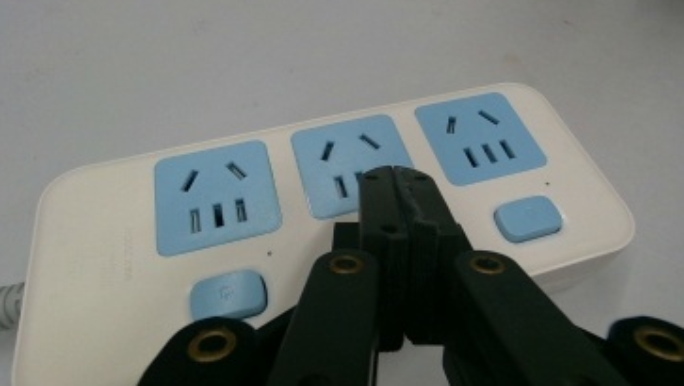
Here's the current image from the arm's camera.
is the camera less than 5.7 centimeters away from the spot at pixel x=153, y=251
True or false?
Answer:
false
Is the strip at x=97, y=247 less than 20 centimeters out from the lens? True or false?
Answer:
true
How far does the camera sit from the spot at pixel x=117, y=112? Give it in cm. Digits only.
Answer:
18.0
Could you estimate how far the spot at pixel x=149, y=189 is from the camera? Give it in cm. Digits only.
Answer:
12.3
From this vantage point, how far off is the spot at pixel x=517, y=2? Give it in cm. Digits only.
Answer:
22.2
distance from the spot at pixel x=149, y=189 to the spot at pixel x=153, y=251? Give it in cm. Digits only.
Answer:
2.1
